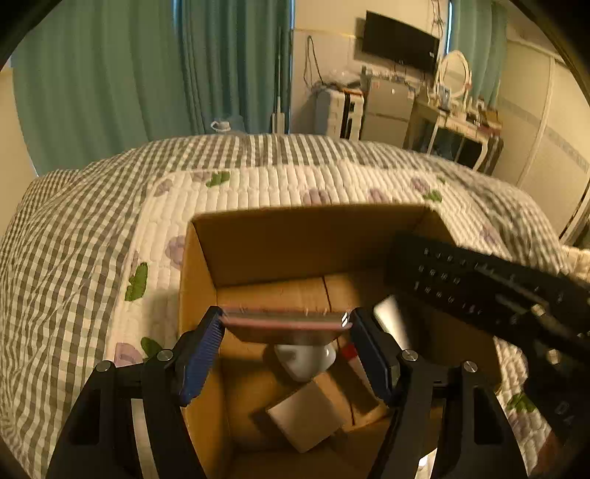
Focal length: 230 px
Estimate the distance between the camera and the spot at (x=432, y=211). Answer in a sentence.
The spot at (x=432, y=211) appears at a camera distance of 7.1 inches.
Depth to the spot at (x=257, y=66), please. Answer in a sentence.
The camera's distance to the spot at (x=257, y=66) comes out to 54.8 inches.
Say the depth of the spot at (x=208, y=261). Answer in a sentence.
In camera coordinates, the spot at (x=208, y=261) has a depth of 7.3 inches.
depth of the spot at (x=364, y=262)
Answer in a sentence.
The range from the camera to the spot at (x=364, y=262) is 9.5 inches.
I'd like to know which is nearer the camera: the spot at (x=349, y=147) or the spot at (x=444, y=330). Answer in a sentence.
Comparing how far the spot at (x=349, y=147) and the spot at (x=444, y=330) are from the camera, the nearer is the spot at (x=444, y=330).
